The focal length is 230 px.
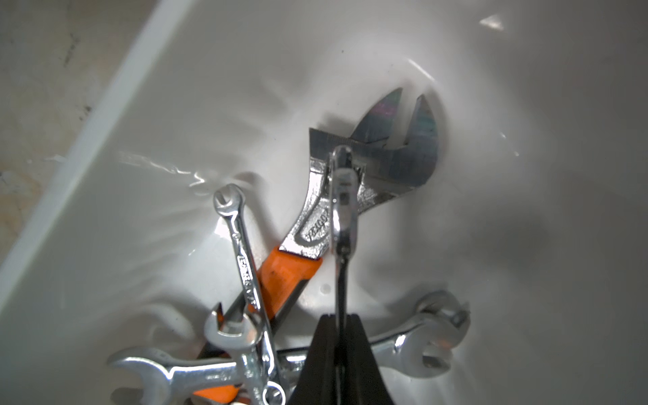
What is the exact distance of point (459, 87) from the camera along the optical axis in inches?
4.04

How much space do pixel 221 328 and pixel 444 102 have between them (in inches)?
5.47

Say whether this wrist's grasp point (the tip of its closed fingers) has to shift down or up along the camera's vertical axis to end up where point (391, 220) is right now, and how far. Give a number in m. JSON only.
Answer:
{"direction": "up", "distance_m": 0.041}

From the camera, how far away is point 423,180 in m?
0.099

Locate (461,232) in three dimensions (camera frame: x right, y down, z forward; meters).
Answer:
(0.066, 0.015, 0.112)

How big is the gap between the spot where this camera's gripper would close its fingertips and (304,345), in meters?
0.043

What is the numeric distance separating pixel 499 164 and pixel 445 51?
0.054m

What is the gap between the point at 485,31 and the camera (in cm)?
9.8

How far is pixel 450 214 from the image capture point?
11.1cm

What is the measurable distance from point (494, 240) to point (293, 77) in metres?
0.121

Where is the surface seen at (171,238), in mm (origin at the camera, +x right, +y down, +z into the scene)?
(-83, 19, 122)

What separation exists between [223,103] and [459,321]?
155mm

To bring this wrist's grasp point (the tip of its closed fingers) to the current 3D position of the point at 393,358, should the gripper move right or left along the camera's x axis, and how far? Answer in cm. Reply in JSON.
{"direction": "right", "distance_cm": 3.3}

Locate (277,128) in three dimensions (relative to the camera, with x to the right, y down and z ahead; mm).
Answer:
(-24, -33, 111)

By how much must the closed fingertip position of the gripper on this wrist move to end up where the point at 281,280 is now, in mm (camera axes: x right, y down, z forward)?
(-22, -15, 14)

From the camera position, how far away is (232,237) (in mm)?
106

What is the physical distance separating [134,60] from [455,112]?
15.7 centimetres

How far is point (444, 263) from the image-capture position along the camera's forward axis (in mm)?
115

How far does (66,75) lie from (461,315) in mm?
234

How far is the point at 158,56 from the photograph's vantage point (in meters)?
0.110

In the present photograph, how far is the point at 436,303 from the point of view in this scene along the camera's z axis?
0.382 ft

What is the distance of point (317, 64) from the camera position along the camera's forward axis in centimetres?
10.5
